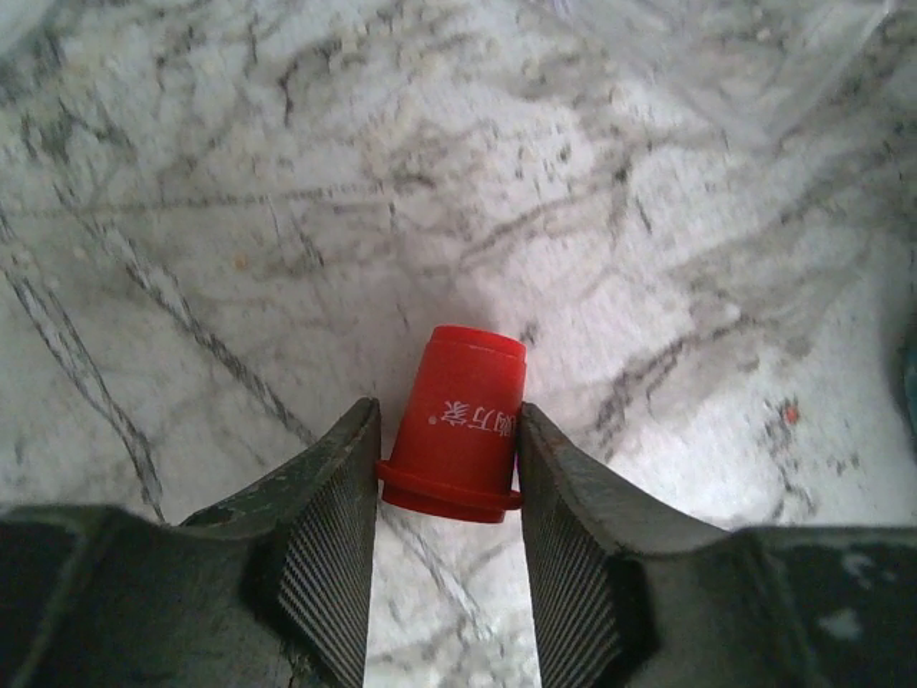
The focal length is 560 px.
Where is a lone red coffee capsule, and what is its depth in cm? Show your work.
Location: (459, 424)
Opposite edges: (447, 517), (455, 326)
Size in pixels = √((455 - 447)² + (517 - 326)²) = 191 px
Real size ≈ 4.4 cm
Depth = focal length × real size / size in pixels = 560 × 4.4 / 191 = 12.9 cm
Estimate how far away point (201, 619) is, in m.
0.050
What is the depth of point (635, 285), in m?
0.155
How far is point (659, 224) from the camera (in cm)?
15.5
